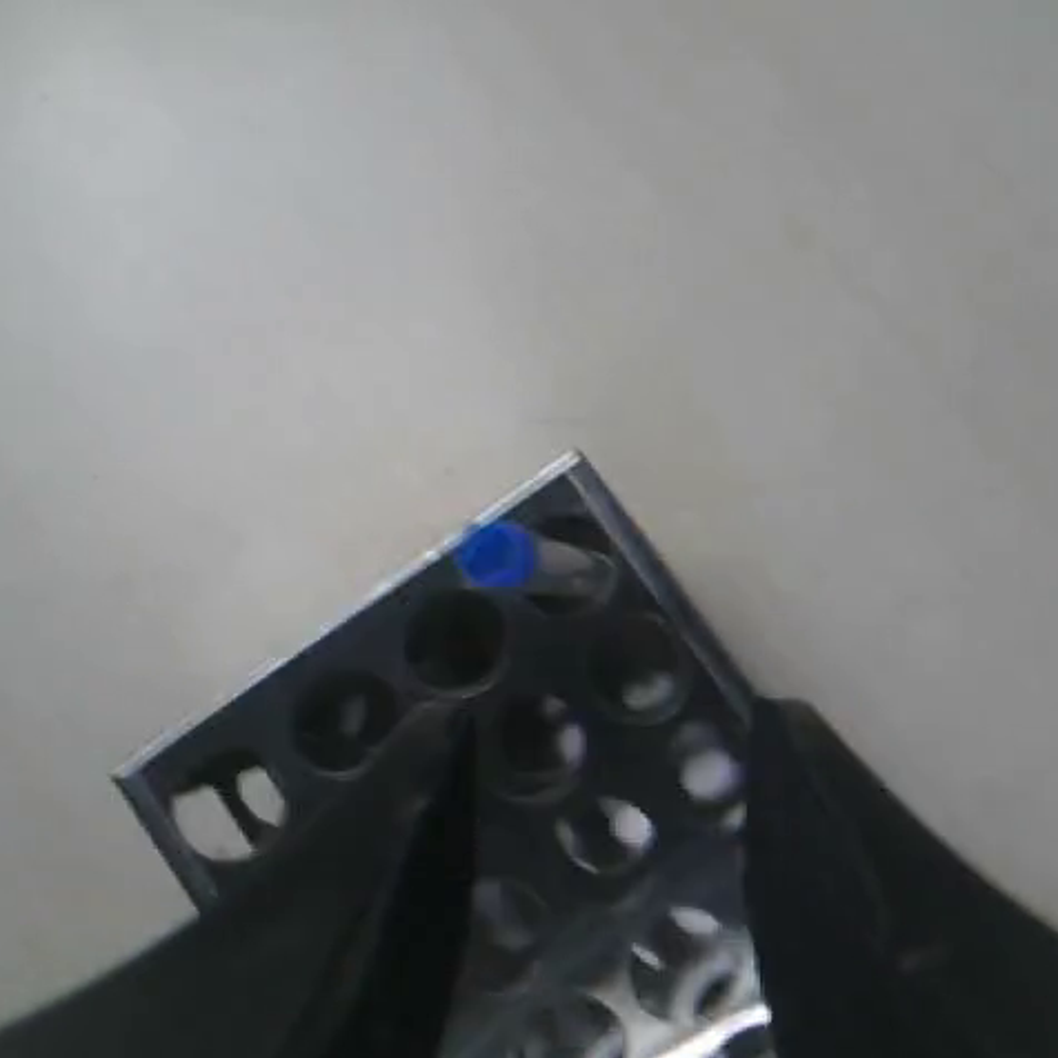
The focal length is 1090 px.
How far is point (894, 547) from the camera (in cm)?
30.6
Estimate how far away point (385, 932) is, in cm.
7.7
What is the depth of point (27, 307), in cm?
31.8
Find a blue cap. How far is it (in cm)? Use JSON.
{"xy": [496, 556], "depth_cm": 18.4}
